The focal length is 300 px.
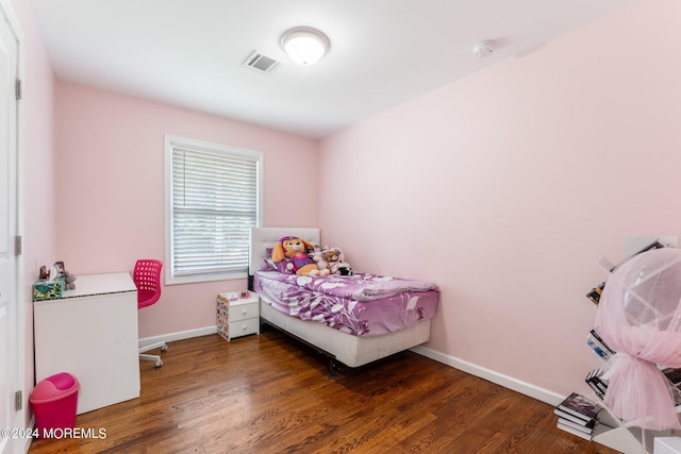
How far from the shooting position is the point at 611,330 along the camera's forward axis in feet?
4.34

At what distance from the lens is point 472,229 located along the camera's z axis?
2543 millimetres

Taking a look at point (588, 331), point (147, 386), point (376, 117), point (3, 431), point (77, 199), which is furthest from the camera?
point (376, 117)

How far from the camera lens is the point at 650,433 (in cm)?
156

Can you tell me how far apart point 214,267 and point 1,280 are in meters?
2.24

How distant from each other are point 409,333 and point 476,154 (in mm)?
1626

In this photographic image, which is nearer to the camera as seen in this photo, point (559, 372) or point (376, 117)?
point (559, 372)

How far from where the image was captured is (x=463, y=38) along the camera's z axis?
207cm

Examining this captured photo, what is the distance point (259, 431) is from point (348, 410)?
577mm

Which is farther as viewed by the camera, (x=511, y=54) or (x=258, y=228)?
(x=258, y=228)

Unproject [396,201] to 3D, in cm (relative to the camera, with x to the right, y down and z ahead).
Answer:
(59, -27, 320)

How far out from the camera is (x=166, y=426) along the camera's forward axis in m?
1.82

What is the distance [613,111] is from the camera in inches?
72.6

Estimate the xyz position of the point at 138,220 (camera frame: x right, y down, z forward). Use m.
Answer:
(-2.04, -0.06, 3.04)

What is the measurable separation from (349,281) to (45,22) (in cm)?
286

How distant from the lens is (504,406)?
2.07 meters

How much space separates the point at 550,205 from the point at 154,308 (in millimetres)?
3667

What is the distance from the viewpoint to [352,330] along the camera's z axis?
226 centimetres

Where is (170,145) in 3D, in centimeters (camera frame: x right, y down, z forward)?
(-182, -88, 322)

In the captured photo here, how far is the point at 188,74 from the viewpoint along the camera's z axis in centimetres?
258

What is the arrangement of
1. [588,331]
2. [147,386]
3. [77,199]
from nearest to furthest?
[588,331] → [147,386] → [77,199]

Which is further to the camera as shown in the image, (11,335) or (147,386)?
(147,386)

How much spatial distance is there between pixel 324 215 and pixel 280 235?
711 mm
